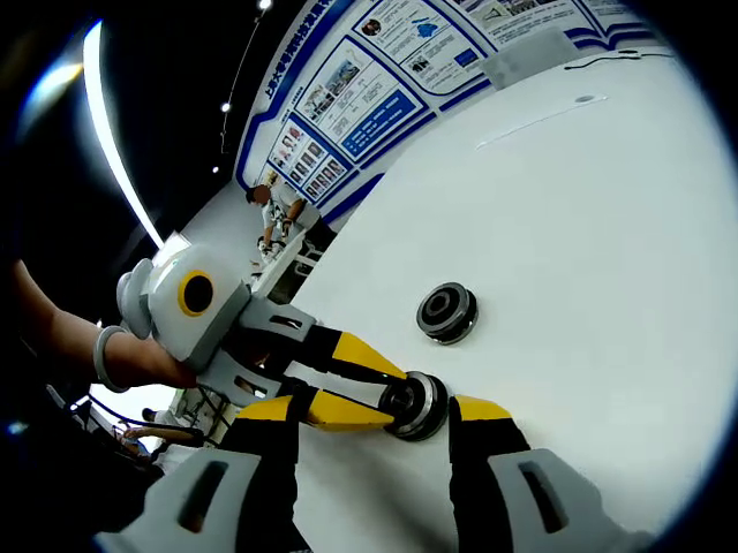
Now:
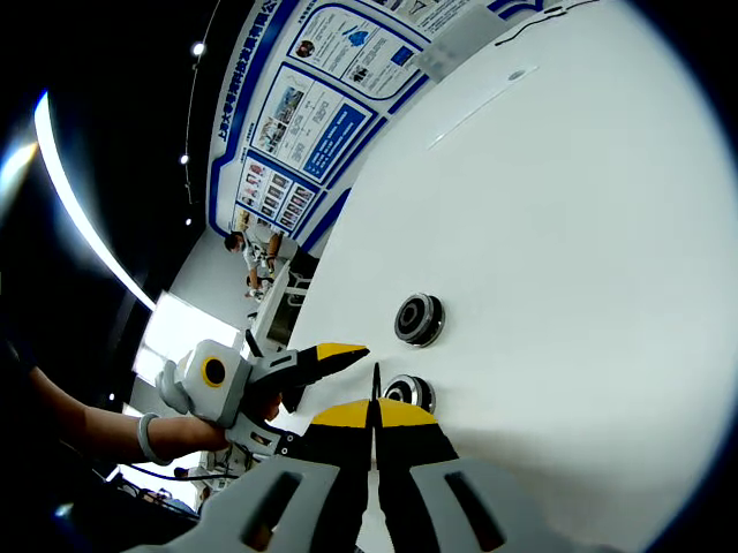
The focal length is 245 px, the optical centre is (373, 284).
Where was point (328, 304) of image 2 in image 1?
[339, 277]
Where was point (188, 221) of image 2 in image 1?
[215, 169]
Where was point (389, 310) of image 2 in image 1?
[413, 295]
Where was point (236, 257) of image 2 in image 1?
[254, 213]
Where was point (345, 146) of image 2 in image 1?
[388, 131]
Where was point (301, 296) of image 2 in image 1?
[309, 267]
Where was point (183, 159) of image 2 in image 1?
[225, 107]
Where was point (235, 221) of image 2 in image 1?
[262, 179]
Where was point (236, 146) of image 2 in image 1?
[280, 106]
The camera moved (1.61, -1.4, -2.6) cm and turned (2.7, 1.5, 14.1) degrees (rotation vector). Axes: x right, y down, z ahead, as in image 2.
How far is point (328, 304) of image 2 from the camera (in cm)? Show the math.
Match in image 1: (339, 277)
Lens distortion: small
Corrected for the turn = (339, 277) rotated by (-2.7, -1.5, -14.1) degrees = (333, 298)
Disparity in y = 298 − 304 = -6 px, too small to triangulate
Depth ≈ 46.4 cm
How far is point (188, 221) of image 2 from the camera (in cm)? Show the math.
Match in image 1: (215, 169)
Lens distortion: too large to triangulate
Depth ≈ 319.2 cm
